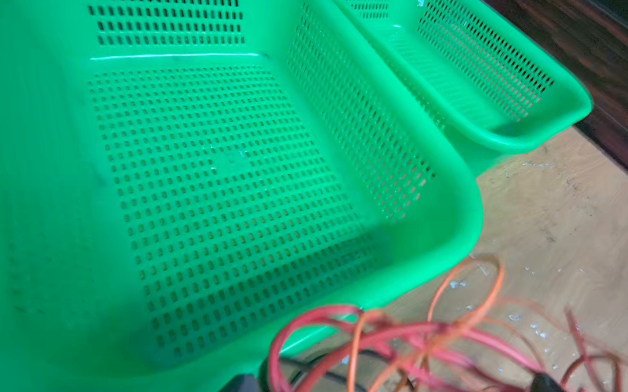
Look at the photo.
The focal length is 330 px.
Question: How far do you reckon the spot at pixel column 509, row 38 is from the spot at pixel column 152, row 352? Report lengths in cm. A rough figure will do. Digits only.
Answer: 53

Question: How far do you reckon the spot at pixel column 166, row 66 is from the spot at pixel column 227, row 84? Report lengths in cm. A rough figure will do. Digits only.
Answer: 6

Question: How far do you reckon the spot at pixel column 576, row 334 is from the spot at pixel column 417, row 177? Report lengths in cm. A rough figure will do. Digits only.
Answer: 22

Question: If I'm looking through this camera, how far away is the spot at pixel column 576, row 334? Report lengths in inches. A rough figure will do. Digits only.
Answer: 10

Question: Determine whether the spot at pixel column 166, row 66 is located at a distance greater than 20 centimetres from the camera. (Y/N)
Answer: Y

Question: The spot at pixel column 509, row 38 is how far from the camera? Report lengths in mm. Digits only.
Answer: 431

